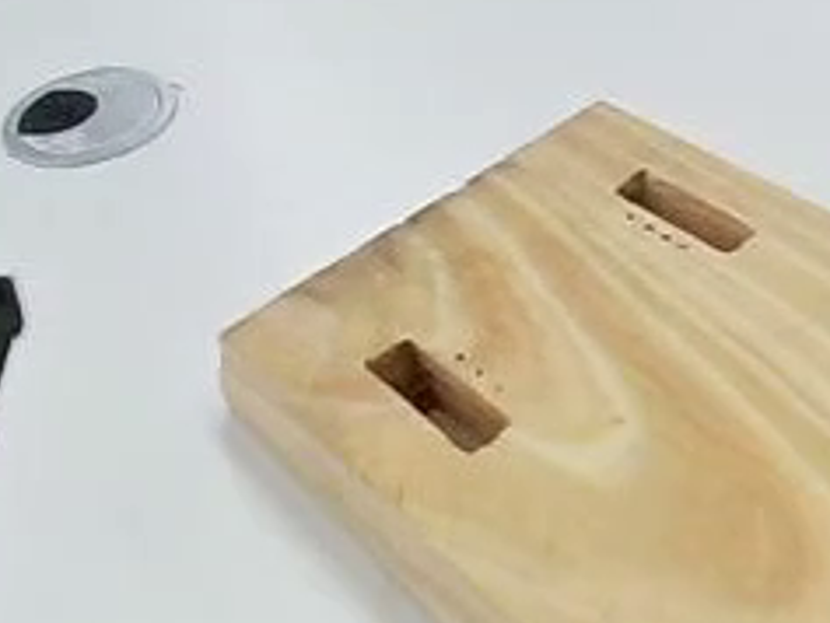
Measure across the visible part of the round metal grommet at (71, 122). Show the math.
Physical size ≈ 6.1 cm
Edges: (3, 139), (177, 96)
Size in the image = sqrt((177 - 3)^2 + (139 - 96)^2) = 179 px
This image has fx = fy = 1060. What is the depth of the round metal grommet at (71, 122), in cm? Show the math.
Depth = focal length * physical size / size in the image = 1060 * 6.1 / 179 = 36.1 cm
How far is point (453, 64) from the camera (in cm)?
38.7
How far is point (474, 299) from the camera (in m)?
0.251
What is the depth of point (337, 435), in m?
0.226
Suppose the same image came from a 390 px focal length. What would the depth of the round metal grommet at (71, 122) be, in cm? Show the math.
Depth = focal length * physical size / size in the image = 390 * 6.1 / 179 = 13.3 cm
